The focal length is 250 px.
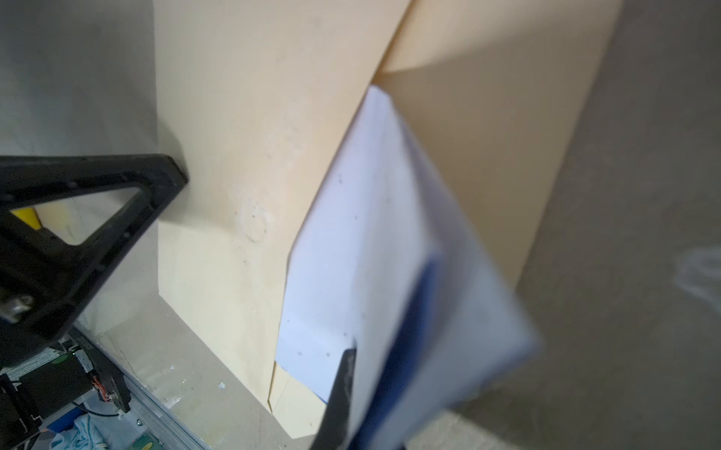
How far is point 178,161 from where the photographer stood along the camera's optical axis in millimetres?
118

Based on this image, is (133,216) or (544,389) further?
(133,216)

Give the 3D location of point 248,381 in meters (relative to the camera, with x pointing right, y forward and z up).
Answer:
(-0.066, 0.154, -0.091)

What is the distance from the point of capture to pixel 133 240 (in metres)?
0.111

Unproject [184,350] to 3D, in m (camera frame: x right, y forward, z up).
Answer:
(-0.131, 0.192, -0.092)

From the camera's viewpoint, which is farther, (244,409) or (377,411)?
(244,409)

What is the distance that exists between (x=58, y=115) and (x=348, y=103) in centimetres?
23.2

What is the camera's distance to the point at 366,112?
0.066m

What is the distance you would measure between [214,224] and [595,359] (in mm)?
140

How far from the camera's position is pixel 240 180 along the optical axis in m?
0.100

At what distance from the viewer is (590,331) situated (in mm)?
59

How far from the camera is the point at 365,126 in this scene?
0.067m

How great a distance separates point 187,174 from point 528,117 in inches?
5.15

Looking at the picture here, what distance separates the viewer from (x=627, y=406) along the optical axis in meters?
0.060

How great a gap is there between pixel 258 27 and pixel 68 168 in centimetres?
8.3

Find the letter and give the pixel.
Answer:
(371, 233)

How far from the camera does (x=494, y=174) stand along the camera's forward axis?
5.9 centimetres

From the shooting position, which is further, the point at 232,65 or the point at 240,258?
the point at 240,258
